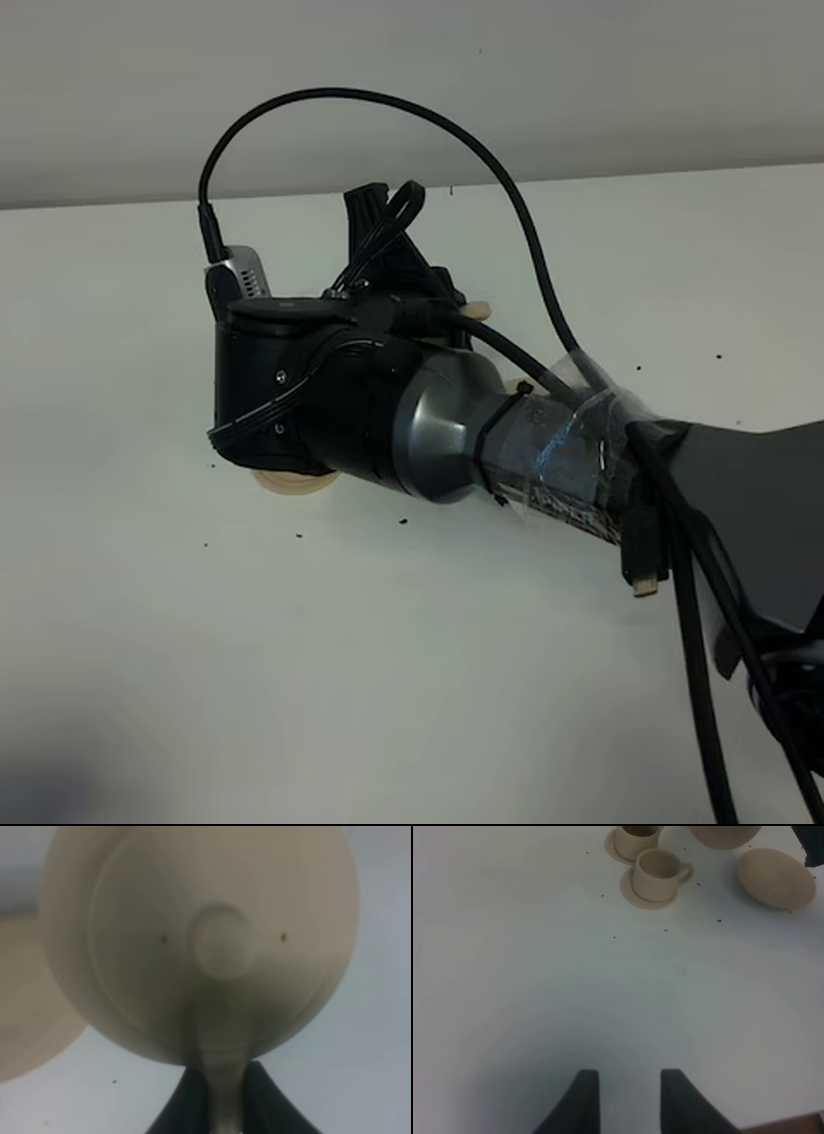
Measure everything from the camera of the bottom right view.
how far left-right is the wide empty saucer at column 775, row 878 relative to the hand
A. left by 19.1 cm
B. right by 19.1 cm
B
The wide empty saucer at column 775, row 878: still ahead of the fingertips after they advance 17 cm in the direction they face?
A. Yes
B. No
A
